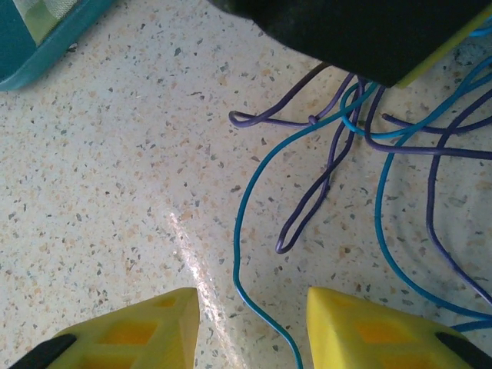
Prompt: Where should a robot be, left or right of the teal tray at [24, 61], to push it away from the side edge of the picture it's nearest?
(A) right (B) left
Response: (B) left

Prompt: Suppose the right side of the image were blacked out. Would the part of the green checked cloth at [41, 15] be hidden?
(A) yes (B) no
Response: (B) no

